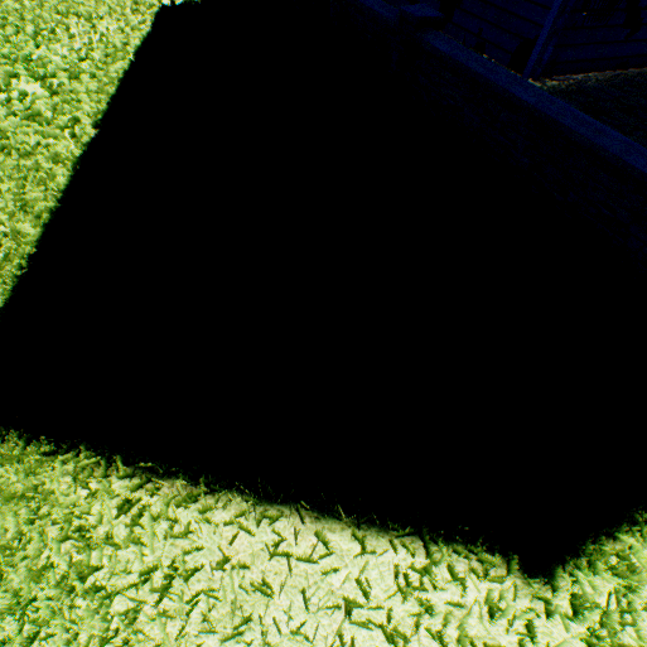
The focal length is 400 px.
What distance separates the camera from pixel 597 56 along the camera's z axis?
7478 mm

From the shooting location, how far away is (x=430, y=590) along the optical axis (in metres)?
2.10

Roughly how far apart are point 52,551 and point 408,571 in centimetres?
184

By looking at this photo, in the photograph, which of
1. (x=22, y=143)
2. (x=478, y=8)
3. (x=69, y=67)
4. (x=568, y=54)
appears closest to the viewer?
(x=22, y=143)

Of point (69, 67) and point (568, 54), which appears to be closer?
point (69, 67)

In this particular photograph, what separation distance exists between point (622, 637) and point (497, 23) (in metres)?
8.83

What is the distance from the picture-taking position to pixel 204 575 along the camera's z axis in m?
2.02

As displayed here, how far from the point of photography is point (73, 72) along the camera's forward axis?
579 centimetres

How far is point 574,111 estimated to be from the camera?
4163mm

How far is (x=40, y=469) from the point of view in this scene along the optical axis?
2.21 metres

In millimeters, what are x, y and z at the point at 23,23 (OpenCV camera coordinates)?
(-5117, -5075, 6748)

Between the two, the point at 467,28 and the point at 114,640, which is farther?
the point at 467,28

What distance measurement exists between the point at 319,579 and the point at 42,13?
398 inches

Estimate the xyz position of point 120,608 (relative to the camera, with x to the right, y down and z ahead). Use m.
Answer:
(-1.00, 1.40, 1.89)

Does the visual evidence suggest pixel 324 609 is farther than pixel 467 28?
No

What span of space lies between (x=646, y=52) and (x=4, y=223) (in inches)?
421

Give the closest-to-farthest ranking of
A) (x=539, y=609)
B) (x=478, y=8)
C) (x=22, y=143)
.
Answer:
(x=539, y=609)
(x=22, y=143)
(x=478, y=8)

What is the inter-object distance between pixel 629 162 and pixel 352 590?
410cm

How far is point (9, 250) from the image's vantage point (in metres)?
3.28

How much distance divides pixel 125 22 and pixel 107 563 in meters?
9.11

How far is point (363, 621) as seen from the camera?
76.0 inches

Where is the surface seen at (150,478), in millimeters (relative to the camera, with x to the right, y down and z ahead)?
(-1012, 906, 2271)

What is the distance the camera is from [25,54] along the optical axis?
6004 millimetres
